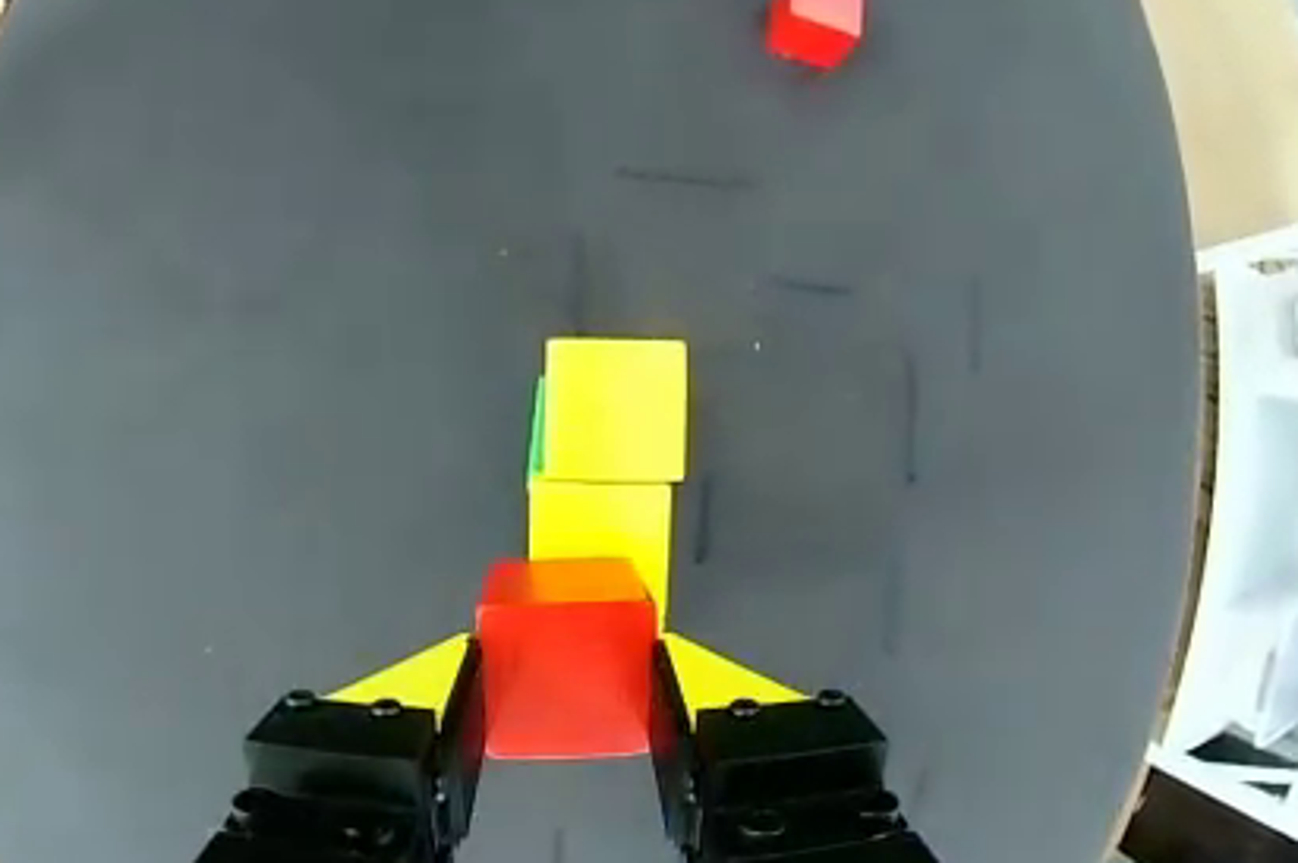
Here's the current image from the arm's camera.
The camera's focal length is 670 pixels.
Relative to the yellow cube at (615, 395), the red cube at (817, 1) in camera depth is farther.
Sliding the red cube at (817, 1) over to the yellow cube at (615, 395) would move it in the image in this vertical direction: down.
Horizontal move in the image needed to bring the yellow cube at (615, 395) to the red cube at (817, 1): right.
